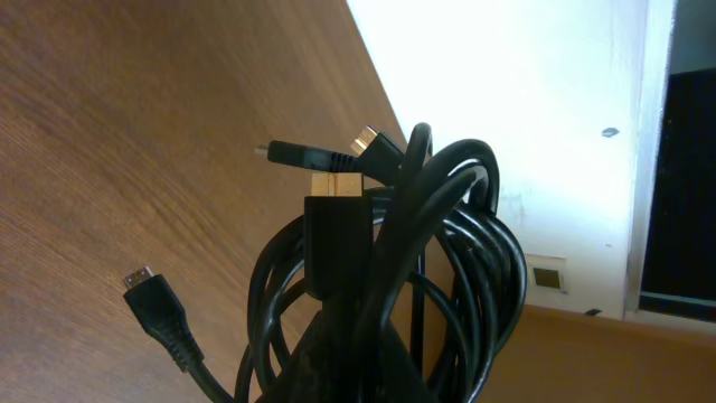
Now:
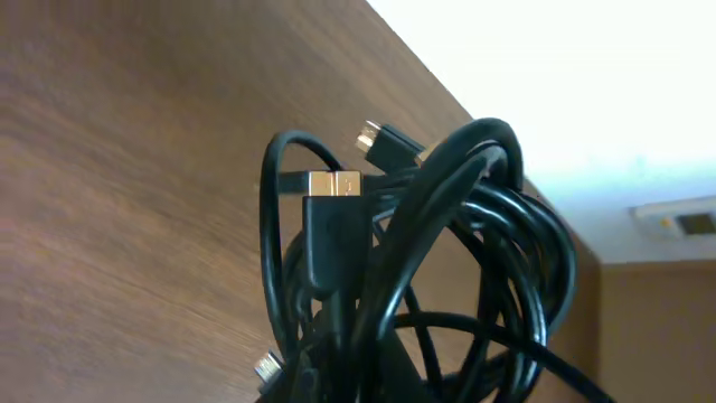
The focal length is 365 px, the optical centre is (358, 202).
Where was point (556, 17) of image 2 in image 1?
[498, 70]
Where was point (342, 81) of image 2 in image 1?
[292, 54]
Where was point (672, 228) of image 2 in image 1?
[530, 278]
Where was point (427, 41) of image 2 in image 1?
[384, 47]
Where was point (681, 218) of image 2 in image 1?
[534, 270]
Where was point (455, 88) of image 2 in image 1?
[395, 101]
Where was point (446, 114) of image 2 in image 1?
[381, 122]
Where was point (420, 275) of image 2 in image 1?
hidden
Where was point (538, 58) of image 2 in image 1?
[473, 100]
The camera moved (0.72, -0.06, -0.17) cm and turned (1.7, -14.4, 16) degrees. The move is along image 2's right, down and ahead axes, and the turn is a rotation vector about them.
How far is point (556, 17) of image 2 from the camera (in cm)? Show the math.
Same point in image 1: (498, 70)
Lens distortion: small
Corrected for the turn = (498, 70) rotated by (-1.7, 14.4, -16) degrees = (565, 15)
Shift in x = 565 - 556 = 9 px, too small to triangulate
Estimated depth ~ 47.8 cm
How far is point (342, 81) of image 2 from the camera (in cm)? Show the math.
Same point in image 1: (292, 54)
Lens distortion: small
Corrected for the turn = (292, 54) rotated by (-1.7, 14.4, -16) degrees = (348, 81)
Shift in x = 348 - 342 = 6 px, too small to triangulate
Estimated depth ~ 48.7 cm
